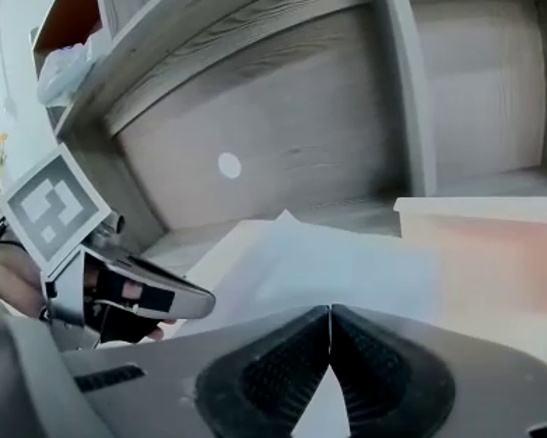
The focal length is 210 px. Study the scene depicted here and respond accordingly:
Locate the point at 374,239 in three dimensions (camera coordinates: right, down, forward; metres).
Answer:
(0.117, 0.027, 0.229)

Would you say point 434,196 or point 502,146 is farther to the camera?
point 502,146

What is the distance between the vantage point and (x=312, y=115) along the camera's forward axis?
28.9 cm

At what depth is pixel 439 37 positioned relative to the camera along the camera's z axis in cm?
15.9

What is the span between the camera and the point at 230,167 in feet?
1.30

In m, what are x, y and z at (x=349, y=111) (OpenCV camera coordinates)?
(0.103, -0.156, 0.265)

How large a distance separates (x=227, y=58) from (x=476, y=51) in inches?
14.31

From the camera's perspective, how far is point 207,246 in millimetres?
400

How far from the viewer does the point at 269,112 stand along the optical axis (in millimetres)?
312

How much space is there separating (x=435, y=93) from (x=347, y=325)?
30.8cm

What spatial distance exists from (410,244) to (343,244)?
8.0cm

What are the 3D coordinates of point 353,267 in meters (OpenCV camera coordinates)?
(0.082, 0.053, 0.210)

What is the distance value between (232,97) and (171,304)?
302 mm

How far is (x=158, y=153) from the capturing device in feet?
1.46

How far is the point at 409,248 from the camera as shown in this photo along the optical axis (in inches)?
7.68

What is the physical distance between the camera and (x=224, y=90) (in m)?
0.32

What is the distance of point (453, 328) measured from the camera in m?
0.11

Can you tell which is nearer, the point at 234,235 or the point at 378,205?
the point at 378,205

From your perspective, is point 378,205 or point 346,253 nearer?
point 346,253

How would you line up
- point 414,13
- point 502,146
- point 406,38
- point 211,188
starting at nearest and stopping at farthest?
point 406,38, point 414,13, point 502,146, point 211,188

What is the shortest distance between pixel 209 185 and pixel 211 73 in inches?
8.40

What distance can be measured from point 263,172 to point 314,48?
0.710 ft

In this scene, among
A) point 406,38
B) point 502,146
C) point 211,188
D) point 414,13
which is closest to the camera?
point 406,38
